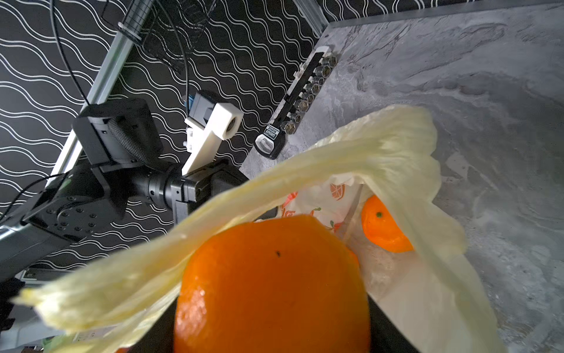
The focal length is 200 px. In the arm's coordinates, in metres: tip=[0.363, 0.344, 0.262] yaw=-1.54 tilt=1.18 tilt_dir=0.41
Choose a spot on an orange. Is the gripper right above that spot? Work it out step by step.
Orange: pixel (273, 293)
Spot straight below the gripper: (274, 285)
Gap right in the image ≈ 0.026 m
Gap up in the image ≈ -0.005 m
Image right, in the arm's axes = (cos(yaw), sin(yaw)) = (cos(-1.54), sin(-1.54)) = (0.031, -1.000)
Image up, in the arm's axes = (-sin(yaw), cos(yaw)) = (1.000, 0.031)
Move = gap right × image right + gap up × image up = 0.026 × (0.031, -1.000) + (-0.005) × (1.000, 0.031) = (-0.004, -0.026) m
New position = tip + move = (0.363, 0.344) + (-0.004, -0.026) = (0.359, 0.318) m
Distance to move = √((-0.004)² + (-0.026)²) = 0.026 m
Lined up (within 0.02 m)? 0.026 ≥ 0.02, so no
